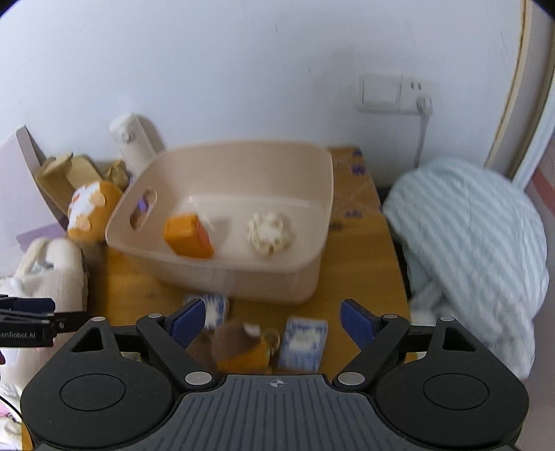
Question: How far away does pixel (118, 274) sit from the point where this was shot (m)? Tell me briefly.
Answer: Along the camera's viewing axis, pixel (118, 274) is 0.321 metres out.

Question: Measure how far pixel (352, 314) and pixel (118, 274) are from each other. (Unit: m) Tell me briefly.
Answer: A straight line from pixel (352, 314) to pixel (118, 274) would be 0.406 metres long.

Question: Give the 3D distance separating pixel (356, 326) and pixel (432, 330). (Unit: m) Tell me briefly.
Answer: Pixel (432, 330) lies at a distance from pixel (356, 326) of about 0.042 metres.

Question: nearer the camera? pixel (135, 341) or pixel (358, 393)
Tell me briefly.
Answer: Of pixel (135, 341) and pixel (358, 393), the camera is closer to pixel (358, 393).

Question: Between pixel (352, 314) and pixel (154, 334), which is nearer the lens? Tell me briefly.
Answer: Of pixel (154, 334) and pixel (352, 314), the shallower in depth is pixel (154, 334).

Question: What is the direct line distance between pixel (154, 334) and pixel (358, 393) (m)? Tell me briefly.
Answer: The distance of pixel (154, 334) from pixel (358, 393) is about 0.076 metres.

Question: What is the distance between the camera and pixel (432, 330) (m)? Tell me briefly.
Answer: The distance between the lens and pixel (432, 330) is 0.072 metres.

